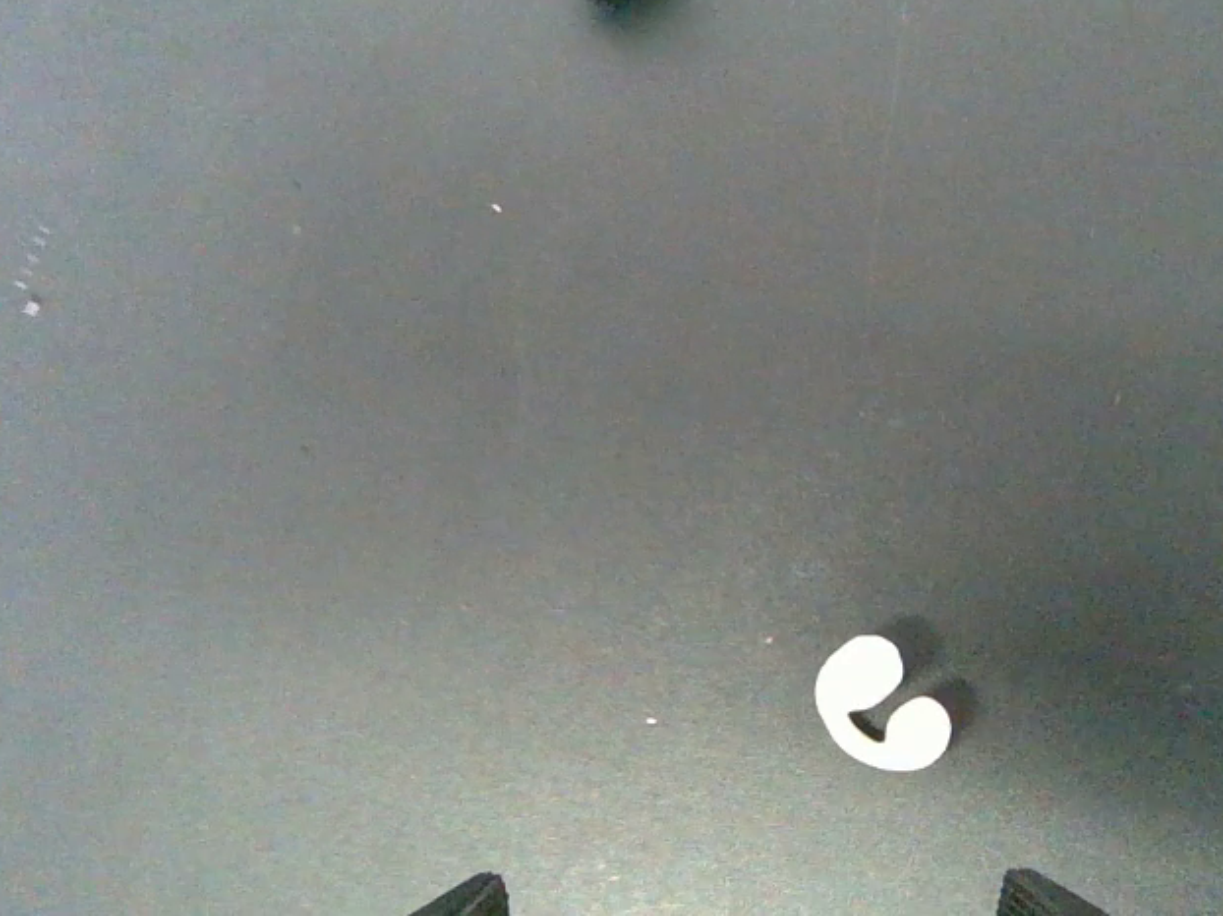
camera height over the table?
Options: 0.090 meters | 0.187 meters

0.187 meters

